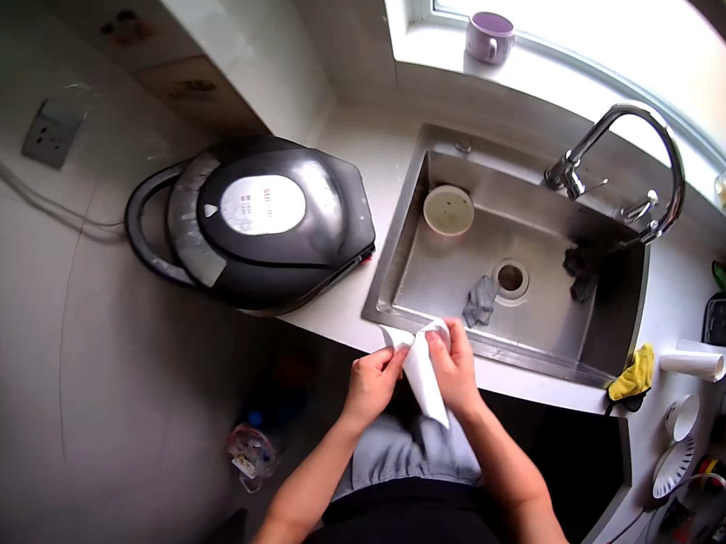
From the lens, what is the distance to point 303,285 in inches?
18.98

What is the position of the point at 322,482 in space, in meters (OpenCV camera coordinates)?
(-0.052, 0.290, 0.336)

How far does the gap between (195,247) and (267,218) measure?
0.117m

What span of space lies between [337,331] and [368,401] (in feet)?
0.754

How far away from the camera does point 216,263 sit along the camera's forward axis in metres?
0.392

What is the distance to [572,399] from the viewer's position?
47.8 cm

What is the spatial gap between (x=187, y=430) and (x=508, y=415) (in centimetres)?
179.5

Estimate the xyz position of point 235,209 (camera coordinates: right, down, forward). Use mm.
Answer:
(-189, -93, 410)

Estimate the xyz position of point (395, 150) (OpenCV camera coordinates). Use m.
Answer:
(0.073, -0.267, 0.622)

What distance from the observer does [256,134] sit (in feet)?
1.594

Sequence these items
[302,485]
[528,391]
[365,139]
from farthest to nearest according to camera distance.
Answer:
[365,139] > [528,391] > [302,485]

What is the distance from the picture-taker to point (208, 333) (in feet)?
2.475

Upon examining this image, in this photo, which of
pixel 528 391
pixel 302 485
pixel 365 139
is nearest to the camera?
pixel 302 485

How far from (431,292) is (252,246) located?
525 mm

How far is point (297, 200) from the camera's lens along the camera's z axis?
0.448 m

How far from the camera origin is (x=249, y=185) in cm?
42.5

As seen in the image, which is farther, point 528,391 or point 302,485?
point 528,391

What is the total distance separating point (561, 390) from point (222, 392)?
1.025 meters

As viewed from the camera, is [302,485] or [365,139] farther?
[365,139]

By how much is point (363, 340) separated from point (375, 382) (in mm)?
201

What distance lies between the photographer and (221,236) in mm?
398

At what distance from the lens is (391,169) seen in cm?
62.1
